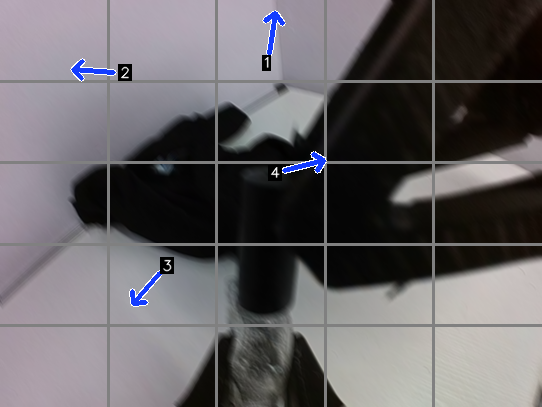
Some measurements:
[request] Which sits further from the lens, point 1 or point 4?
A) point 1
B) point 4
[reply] A)
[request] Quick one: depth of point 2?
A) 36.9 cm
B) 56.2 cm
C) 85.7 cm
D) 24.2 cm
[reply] A)
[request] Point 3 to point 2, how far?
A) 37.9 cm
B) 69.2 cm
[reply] A)
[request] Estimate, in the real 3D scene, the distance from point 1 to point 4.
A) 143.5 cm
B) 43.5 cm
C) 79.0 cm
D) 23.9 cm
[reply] C)
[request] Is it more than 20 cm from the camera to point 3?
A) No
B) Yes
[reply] B)
